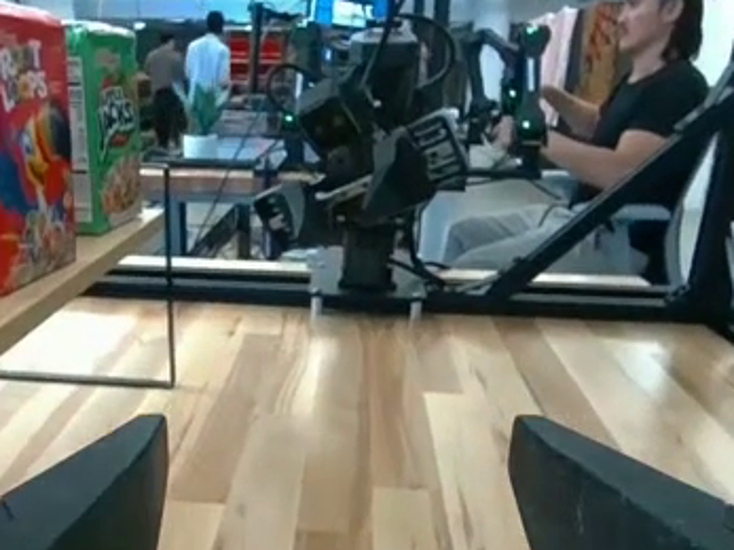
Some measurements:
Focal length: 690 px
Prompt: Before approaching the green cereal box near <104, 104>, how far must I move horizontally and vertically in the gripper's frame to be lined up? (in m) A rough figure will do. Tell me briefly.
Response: You'd move 0.12 m to the left and 0.04 m up.

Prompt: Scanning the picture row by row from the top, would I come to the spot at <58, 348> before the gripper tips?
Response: Yes.

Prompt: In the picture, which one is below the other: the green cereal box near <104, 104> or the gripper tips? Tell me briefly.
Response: In the picture, the gripper tips are below the green cereal box near <104, 104>.

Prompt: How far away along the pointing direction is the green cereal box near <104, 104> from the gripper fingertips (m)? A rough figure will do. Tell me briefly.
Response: It's 0.35 m.

